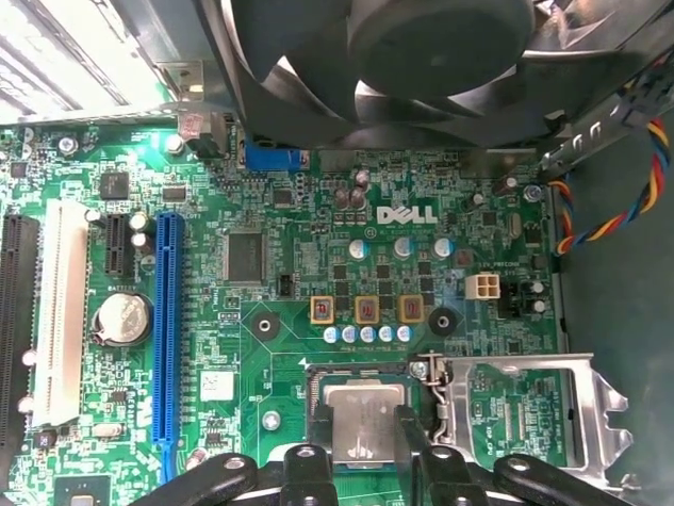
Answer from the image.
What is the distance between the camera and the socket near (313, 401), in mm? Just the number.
168
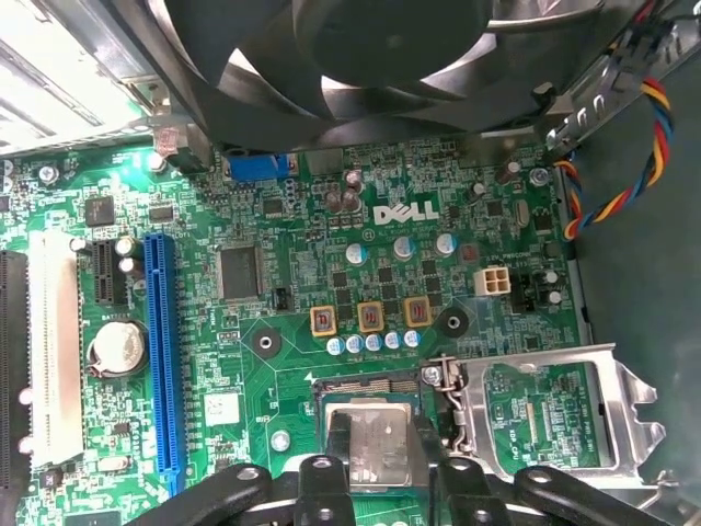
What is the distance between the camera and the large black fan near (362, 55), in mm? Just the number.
85
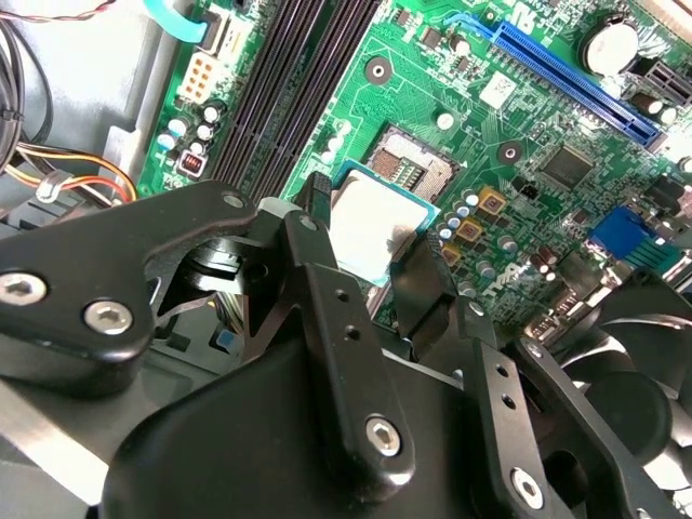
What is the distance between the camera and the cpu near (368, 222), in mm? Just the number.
148
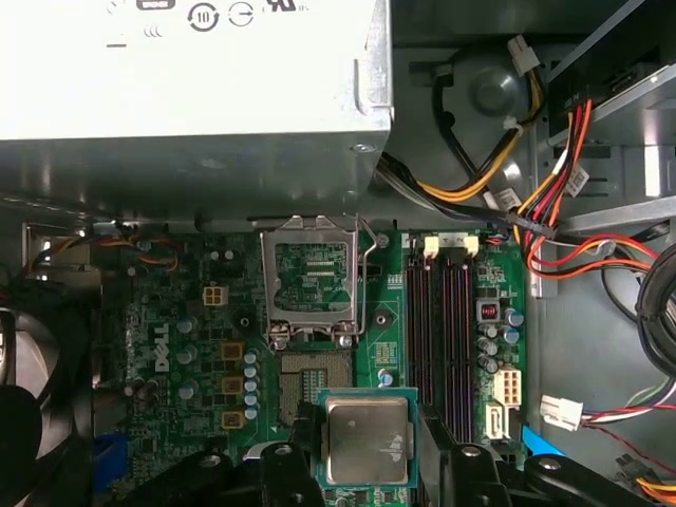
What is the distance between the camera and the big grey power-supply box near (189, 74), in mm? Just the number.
90
